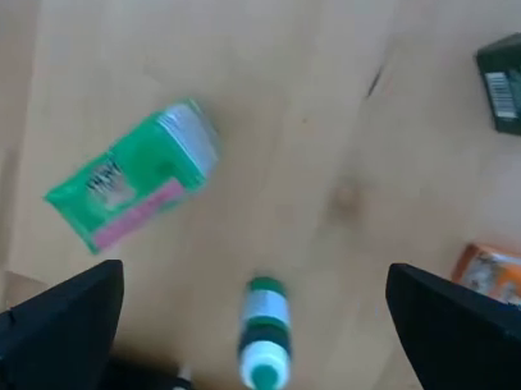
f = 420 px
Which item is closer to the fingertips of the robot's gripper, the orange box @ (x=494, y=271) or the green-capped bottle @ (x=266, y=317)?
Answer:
the green-capped bottle
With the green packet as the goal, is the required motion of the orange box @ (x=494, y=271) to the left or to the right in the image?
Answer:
left
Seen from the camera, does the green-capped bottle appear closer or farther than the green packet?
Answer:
farther
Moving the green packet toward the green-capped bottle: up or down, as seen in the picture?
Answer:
down
